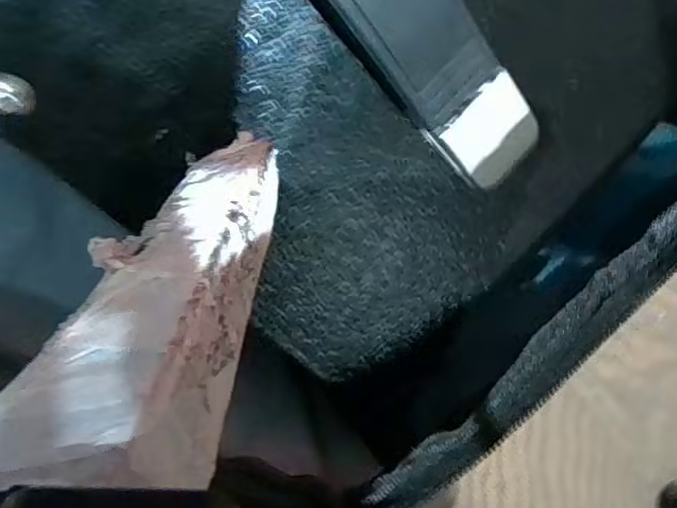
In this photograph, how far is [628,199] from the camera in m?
0.215

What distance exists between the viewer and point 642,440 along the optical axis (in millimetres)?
486

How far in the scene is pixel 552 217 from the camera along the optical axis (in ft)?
0.697

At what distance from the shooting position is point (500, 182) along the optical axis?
199 mm

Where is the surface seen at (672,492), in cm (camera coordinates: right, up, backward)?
(26.3, -19.1, -51.9)

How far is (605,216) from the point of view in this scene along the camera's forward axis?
0.707 ft

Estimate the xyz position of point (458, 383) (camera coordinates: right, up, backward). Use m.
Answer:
(0.037, -0.040, -0.212)

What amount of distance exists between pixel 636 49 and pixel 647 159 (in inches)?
1.51

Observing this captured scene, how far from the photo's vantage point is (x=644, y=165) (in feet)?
0.714

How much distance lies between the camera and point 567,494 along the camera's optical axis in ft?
1.551

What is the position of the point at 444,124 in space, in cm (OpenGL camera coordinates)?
(2.9, 3.6, -18.5)

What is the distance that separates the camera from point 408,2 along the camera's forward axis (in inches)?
6.60

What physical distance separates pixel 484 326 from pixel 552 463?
0.951 ft

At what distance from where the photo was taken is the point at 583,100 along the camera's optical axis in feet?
0.658

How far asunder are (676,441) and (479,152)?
0.415m

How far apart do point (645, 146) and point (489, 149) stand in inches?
2.61
